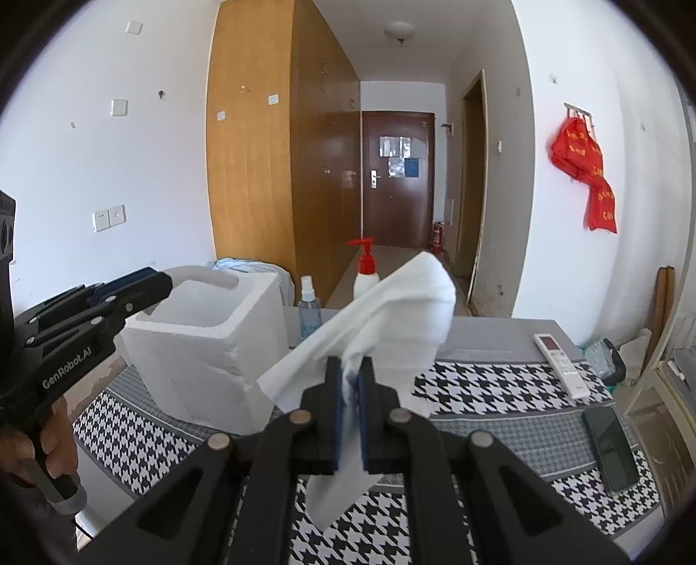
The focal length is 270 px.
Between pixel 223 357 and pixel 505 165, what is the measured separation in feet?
5.83

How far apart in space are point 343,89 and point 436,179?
184.9 cm

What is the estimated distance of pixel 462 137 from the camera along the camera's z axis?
89.14 inches

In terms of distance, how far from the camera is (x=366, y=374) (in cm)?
10.3

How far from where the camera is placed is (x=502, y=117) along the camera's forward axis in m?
1.22

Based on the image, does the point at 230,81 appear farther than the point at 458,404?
Yes

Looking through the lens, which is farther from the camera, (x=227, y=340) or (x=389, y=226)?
(x=389, y=226)

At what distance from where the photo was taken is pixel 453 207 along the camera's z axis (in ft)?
9.59

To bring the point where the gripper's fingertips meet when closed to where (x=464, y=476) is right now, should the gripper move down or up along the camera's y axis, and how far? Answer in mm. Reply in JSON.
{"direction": "down", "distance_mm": 17}

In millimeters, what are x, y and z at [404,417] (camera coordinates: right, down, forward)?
(18, 39, 78)

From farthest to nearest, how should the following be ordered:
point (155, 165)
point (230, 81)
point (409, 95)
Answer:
point (409, 95) > point (230, 81) > point (155, 165)

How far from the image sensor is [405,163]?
3.37 m

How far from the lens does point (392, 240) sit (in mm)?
3887

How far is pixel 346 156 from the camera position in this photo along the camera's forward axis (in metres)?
2.61

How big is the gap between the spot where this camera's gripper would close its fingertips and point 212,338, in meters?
0.16

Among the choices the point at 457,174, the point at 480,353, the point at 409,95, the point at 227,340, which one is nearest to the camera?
the point at 227,340

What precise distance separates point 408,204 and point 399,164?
599 millimetres

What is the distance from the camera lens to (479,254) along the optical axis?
1.97 meters

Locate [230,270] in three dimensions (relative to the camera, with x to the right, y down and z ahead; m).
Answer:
(-0.725, -0.156, 1.522)

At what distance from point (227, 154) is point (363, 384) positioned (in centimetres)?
167.7

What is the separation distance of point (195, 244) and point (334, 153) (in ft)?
4.72

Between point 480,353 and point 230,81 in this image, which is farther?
point 230,81

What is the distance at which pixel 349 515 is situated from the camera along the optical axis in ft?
0.68

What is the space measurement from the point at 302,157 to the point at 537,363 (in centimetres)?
156.0

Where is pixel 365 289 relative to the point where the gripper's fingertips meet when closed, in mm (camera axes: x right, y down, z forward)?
(24, -46, 271)

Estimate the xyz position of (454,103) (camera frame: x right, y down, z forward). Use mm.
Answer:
(1280, -2330, 2411)

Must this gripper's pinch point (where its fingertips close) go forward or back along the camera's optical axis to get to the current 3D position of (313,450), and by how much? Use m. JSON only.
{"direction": "back", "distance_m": 0.061}
